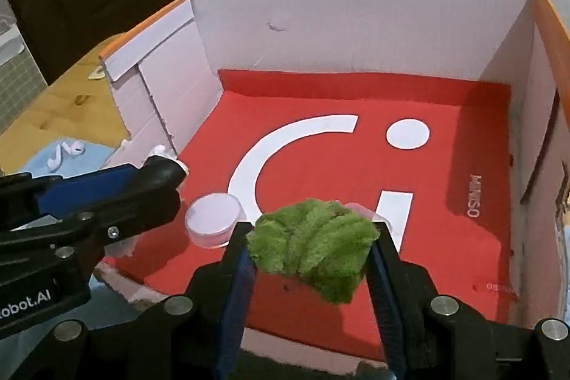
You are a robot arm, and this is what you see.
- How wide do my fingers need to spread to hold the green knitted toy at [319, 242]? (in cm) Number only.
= 2.5
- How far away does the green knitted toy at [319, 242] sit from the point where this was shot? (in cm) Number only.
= 10.2
